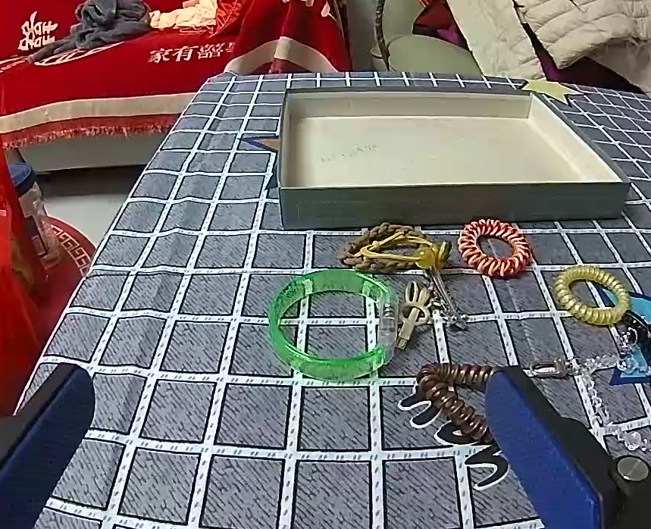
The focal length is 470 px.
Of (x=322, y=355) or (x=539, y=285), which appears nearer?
(x=322, y=355)

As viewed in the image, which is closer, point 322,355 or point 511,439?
point 511,439

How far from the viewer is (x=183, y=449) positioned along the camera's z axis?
0.668ft

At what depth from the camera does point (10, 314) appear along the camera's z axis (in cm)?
33.1

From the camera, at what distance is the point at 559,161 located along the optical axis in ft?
1.380

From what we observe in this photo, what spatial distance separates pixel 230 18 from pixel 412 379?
47.10 inches

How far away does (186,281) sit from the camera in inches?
11.65

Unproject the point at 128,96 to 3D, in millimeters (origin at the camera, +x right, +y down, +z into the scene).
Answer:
(-514, -439, 1094)

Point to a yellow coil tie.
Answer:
(591, 295)

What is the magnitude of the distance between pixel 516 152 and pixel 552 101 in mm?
207

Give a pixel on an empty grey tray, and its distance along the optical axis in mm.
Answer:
[448,199], 323 mm

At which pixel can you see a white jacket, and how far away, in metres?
[546,10], 0.730 metres

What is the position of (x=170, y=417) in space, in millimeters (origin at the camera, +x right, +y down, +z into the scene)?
(-76, 78, 218)

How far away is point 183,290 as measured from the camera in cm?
28.9

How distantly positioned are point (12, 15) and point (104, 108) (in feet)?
3.060

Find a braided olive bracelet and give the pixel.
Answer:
[388,245]

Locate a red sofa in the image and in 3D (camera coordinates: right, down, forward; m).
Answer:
[101,17], at (-0.700, -0.778, 1.203)

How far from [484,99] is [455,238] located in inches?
9.68

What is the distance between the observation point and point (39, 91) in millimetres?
1095

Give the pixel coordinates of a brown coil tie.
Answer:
(448, 396)

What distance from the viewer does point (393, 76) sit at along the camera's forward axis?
0.599 meters

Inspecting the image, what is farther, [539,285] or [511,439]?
[539,285]

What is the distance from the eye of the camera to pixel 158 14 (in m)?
1.348
